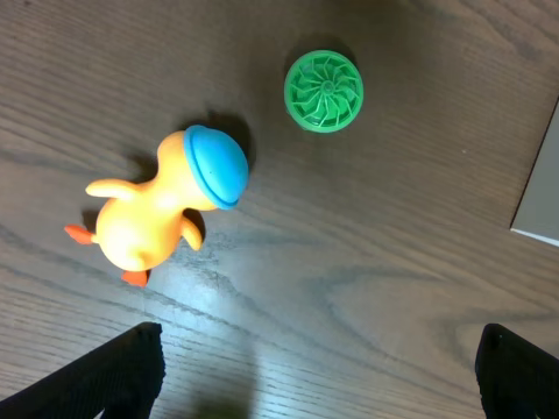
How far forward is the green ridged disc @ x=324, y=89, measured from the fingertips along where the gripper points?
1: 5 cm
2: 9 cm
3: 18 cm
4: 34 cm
3
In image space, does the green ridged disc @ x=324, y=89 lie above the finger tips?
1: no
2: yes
2
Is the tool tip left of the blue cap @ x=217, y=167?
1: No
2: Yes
1
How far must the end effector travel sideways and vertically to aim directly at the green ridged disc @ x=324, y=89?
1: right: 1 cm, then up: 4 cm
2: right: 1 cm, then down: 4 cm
1
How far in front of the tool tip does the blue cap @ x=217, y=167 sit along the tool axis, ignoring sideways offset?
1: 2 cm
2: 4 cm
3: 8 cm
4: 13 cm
4
